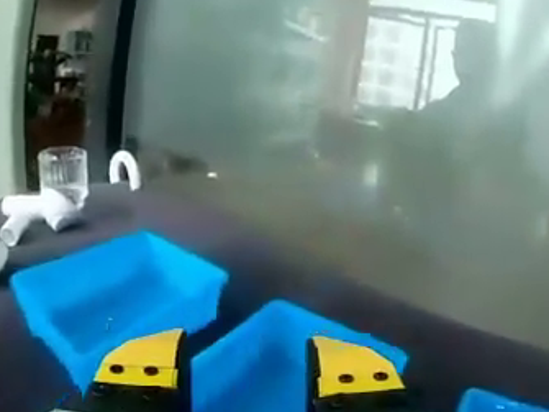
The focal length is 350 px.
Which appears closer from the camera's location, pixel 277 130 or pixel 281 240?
pixel 277 130

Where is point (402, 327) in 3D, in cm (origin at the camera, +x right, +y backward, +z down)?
(14.1, -35.0, 13.5)

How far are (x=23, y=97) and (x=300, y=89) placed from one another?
1375 mm

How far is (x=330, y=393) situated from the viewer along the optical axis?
0.253 ft

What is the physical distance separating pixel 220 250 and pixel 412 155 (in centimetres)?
27.2

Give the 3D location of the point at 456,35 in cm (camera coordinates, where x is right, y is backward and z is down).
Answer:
(20.5, -31.2, -18.2)

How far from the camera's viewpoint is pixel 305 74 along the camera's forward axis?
1.414 ft

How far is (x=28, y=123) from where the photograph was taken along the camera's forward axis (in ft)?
4.010

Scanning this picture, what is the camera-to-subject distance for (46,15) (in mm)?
1070

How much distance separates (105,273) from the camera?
1.016ft

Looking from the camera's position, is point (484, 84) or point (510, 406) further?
point (484, 84)

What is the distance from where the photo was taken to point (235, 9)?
1.530ft

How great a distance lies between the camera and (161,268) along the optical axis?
345 mm

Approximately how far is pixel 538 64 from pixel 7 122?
1709 millimetres

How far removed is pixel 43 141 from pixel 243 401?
153.9 centimetres

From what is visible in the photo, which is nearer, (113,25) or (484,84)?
(484,84)

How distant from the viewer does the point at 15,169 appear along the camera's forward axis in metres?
1.256

